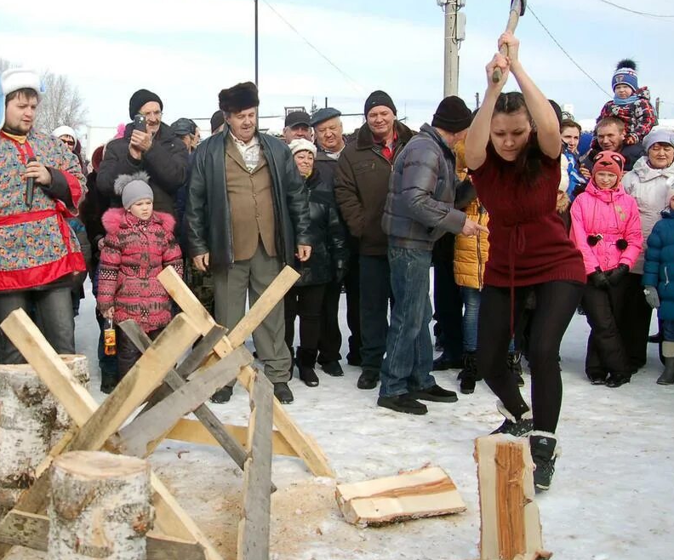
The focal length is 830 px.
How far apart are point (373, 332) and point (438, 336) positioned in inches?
49.0

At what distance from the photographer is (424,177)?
5129mm

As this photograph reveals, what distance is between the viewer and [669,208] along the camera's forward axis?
6.17m

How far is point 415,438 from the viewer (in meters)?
4.71

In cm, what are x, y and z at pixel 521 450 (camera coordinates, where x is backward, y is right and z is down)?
(-284, 63, 58)

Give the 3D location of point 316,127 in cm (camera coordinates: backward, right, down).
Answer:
(-679, -17, -124)

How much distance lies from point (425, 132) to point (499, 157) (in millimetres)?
1374

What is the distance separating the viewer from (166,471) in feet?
13.7

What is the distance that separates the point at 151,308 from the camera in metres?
5.58

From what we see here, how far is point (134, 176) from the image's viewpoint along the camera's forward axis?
575 cm

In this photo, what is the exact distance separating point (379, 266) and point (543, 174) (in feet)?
7.03

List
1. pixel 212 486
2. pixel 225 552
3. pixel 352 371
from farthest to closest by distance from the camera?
1. pixel 352 371
2. pixel 212 486
3. pixel 225 552

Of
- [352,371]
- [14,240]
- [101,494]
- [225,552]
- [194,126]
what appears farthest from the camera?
[194,126]

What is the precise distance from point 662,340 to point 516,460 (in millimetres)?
3915

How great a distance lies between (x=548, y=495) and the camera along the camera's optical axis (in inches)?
150

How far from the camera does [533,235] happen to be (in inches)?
158

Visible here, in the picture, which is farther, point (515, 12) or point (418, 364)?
point (418, 364)

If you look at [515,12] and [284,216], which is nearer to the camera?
[515,12]

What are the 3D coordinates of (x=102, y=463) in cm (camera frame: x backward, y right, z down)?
(-245, -69, 54)

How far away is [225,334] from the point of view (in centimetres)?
396

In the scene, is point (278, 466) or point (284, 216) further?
point (284, 216)

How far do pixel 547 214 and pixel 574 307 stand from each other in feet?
1.53

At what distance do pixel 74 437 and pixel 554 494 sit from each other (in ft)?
7.23
